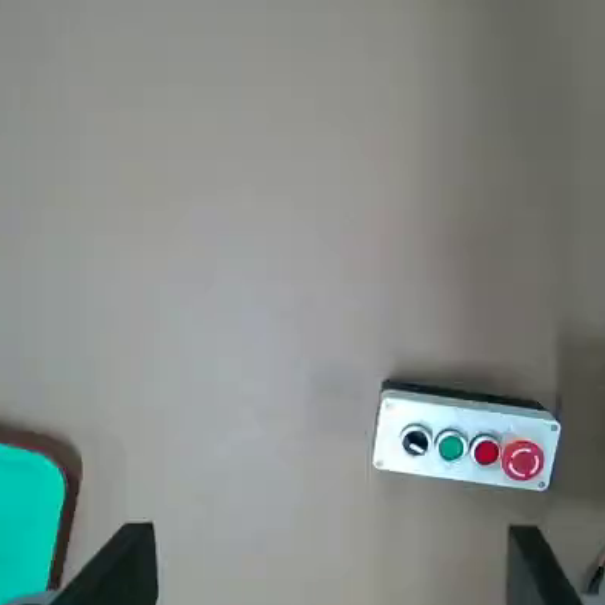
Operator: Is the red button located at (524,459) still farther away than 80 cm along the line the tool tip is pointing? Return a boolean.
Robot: false
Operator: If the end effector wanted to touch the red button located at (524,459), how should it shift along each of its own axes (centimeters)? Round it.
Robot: right 15 cm; down 11 cm; forward 38 cm
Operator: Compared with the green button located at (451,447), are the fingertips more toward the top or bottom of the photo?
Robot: bottom
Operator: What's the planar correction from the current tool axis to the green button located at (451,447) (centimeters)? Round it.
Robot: right 8 cm; down 10 cm
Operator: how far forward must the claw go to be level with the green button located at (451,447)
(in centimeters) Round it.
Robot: 39 cm
